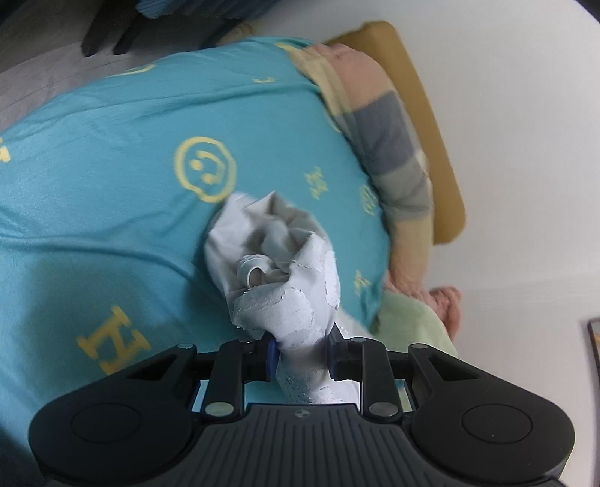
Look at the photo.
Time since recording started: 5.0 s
Q1. Give the range difference of the tan headboard at (431, 124) relative to the teal blanket at (112, 187). In cm, please.
A1. about 58.8 cm

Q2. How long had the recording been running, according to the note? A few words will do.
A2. 5.0 seconds

Q3. How far back from the lens is the point at (321, 190), in cm?
A3. about 43.0 cm

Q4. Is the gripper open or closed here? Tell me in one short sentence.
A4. The gripper is partly closed, with the pale cloth between its fingers.

Q5. Determine whether the point at (362, 190) is positioned at a distance of less than 90 cm from the camera.
A5. yes

Q6. Which one is more in the foreground, the point at (298, 158) or the point at (154, 109)?
A6. the point at (154, 109)

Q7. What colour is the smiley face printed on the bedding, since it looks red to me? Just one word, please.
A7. Yellow

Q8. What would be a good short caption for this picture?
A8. Robot gripper handling fabric on a bed

